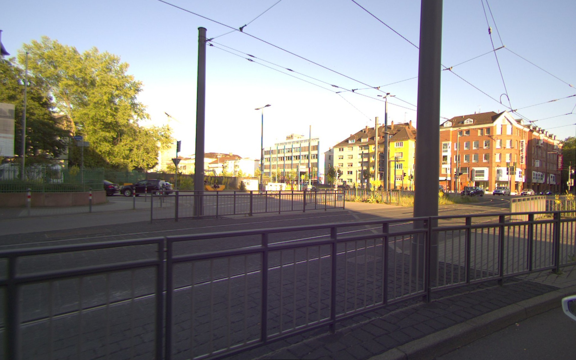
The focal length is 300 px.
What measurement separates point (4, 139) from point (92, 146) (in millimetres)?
13388

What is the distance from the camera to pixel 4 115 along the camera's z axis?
3486 cm

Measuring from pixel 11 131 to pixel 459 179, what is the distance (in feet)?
294

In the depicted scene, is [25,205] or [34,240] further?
[25,205]

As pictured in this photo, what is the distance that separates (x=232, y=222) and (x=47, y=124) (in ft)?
155

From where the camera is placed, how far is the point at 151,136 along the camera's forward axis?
181ft

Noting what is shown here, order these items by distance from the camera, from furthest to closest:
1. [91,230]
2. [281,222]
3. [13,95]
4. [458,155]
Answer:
1. [458,155]
2. [13,95]
3. [281,222]
4. [91,230]

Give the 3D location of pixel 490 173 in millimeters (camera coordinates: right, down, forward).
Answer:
(49901, -2105, 73569)

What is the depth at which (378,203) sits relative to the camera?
58.6 ft

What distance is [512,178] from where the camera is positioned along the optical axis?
242 ft

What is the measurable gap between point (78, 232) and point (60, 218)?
4.11 meters

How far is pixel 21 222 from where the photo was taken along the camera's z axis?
915cm

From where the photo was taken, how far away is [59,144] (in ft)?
154

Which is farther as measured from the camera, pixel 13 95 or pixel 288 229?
pixel 13 95

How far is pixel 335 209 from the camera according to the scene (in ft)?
45.2

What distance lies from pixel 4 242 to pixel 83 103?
5806 cm

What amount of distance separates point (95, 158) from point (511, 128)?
91.0 m

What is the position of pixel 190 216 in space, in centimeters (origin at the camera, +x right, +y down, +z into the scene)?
(-340, 113, 1005)

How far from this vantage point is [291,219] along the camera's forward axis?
10.3 metres

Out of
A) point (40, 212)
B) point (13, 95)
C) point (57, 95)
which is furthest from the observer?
point (57, 95)

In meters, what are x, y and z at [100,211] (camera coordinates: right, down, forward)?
(-7.90, 1.16, 12.28)

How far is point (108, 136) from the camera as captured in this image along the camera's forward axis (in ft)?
165
